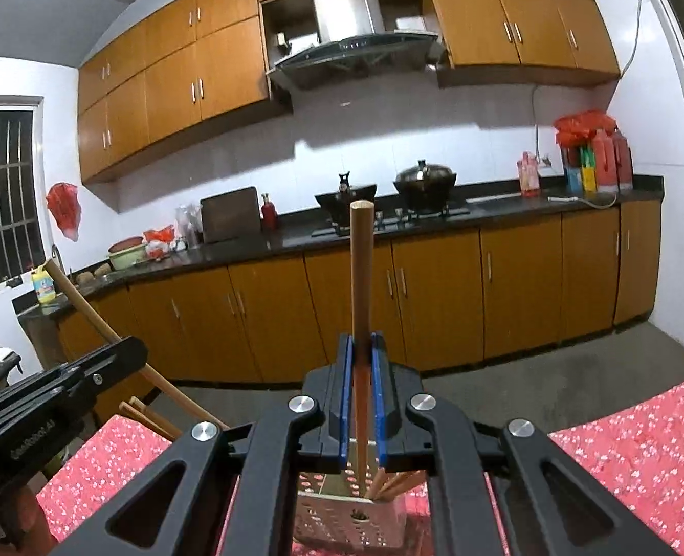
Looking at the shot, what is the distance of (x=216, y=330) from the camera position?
150.5 centimetres

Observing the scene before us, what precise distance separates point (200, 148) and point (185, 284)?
3.144 feet

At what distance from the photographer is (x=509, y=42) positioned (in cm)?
105.7

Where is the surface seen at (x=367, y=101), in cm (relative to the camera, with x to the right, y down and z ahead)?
(13.1, -99.8, 158.9)

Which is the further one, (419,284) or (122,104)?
(122,104)

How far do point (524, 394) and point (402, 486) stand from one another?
4.149 ft

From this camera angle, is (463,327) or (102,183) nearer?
(463,327)

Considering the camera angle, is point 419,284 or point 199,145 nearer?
point 419,284

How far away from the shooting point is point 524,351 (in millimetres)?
1359

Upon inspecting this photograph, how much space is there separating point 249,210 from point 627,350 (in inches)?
89.39

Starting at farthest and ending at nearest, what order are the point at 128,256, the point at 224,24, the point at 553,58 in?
the point at 128,256 → the point at 224,24 → the point at 553,58

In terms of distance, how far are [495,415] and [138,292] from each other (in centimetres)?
188.3

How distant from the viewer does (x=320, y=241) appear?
1299mm

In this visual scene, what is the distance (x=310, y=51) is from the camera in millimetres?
1148

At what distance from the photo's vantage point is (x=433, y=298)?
1.302 meters

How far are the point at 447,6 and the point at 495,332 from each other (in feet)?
5.293

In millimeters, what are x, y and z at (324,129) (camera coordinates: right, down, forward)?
(-109, -850, 1669)

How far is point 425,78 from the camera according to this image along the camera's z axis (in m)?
1.498

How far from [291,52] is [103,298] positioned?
1.758 meters

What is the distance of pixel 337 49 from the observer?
3.754 feet

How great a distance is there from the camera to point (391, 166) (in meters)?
1.676

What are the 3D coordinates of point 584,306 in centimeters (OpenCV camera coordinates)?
(117.9, 15.8, 120.8)

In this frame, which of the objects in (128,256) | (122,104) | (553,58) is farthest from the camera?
(128,256)
